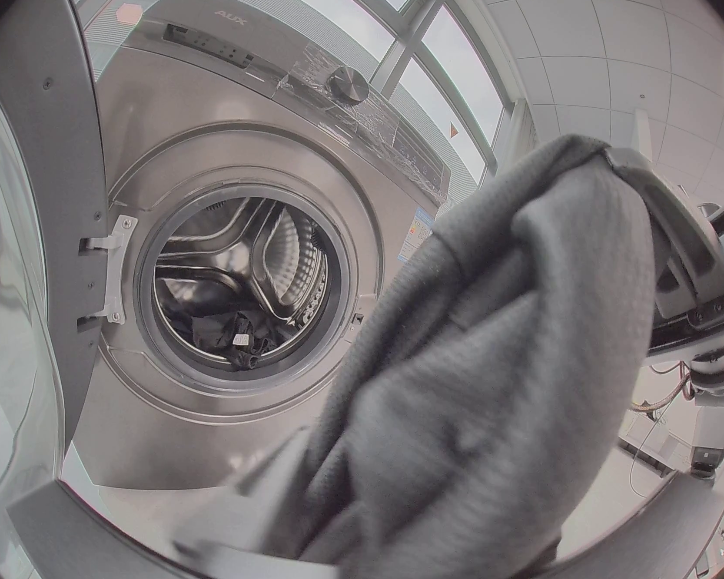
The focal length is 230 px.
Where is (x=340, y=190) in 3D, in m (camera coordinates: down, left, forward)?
(-0.150, 0.032, 0.324)

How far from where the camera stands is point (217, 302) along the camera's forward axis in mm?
524

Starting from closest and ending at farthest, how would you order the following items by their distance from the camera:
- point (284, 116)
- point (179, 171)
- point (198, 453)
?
1. point (179, 171)
2. point (284, 116)
3. point (198, 453)

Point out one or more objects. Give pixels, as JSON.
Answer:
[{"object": "cloth", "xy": [483, 387]}]

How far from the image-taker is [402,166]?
1.167 feet

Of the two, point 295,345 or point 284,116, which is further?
point 295,345

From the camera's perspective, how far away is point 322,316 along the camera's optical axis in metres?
0.43

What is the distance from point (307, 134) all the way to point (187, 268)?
419 mm

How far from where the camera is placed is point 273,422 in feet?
1.24

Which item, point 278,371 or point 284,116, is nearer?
point 284,116

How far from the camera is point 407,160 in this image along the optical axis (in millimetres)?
355

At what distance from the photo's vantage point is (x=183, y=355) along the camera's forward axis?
11.36 inches

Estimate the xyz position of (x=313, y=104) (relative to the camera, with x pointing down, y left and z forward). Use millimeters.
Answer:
(-241, 63, 242)

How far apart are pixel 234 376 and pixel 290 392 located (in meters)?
0.11

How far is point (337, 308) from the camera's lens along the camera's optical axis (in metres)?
0.39

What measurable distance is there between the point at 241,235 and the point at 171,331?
0.29 metres

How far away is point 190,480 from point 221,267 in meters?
0.49

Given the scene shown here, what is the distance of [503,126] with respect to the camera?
5.968 feet
